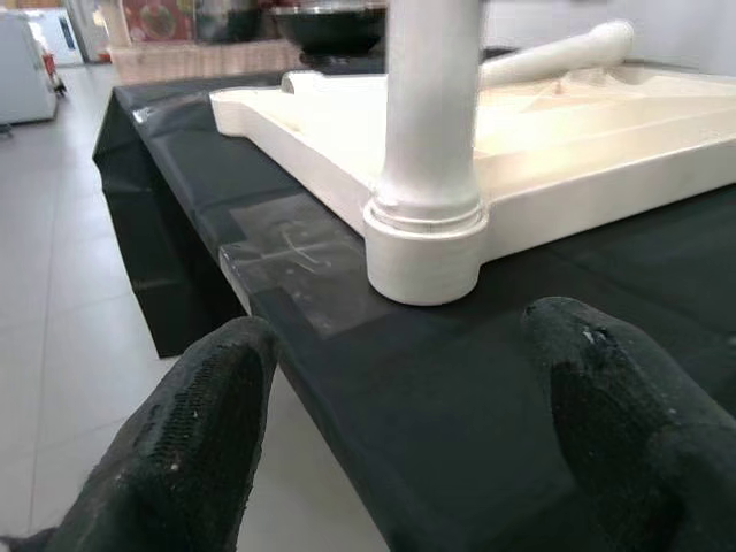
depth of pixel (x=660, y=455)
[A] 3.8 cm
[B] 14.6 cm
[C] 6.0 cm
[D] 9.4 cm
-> C
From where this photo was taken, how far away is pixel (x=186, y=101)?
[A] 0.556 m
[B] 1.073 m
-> A
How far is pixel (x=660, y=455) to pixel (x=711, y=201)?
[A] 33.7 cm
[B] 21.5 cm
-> A
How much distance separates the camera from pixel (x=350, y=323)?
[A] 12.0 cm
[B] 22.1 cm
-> B
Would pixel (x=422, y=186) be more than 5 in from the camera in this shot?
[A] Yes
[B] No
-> A
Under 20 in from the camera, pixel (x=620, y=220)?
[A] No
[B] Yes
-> B
